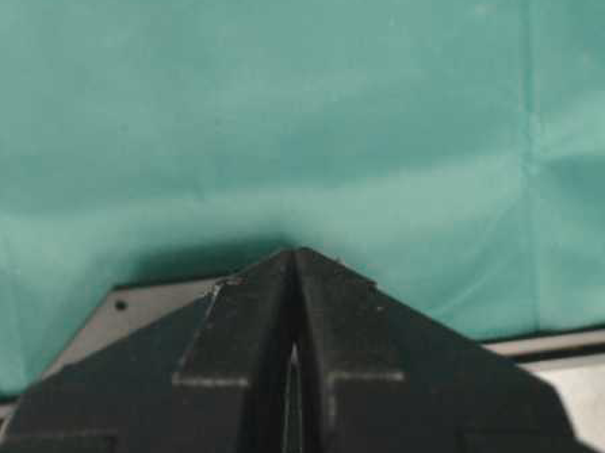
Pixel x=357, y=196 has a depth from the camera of 0.388 metres.
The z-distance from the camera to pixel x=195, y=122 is 0.372 metres.
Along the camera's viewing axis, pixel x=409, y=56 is 0.370 metres out.
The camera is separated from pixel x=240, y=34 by 0.362 metres.
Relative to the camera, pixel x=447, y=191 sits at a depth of 0.390 metres.
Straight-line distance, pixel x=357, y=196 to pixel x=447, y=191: 0.040 metres.
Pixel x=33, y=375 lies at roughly 0.403 metres from the camera.
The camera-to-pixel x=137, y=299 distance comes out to 0.375 metres.
